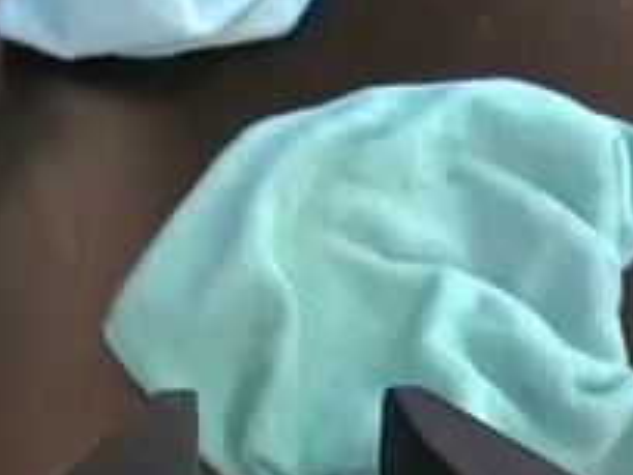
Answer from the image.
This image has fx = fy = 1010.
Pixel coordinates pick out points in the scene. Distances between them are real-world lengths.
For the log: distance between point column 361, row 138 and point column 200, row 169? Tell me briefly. Approximately 6.7 centimetres.
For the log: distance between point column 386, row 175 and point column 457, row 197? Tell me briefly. Approximately 2.9 centimetres.
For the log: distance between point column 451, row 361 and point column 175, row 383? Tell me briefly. Approximately 10.0 centimetres.
